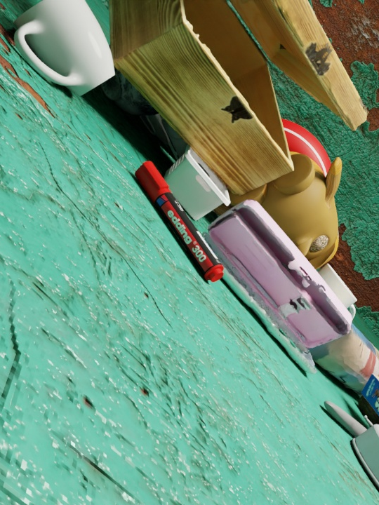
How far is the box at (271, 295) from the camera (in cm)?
72.5
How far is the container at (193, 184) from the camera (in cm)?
83.0
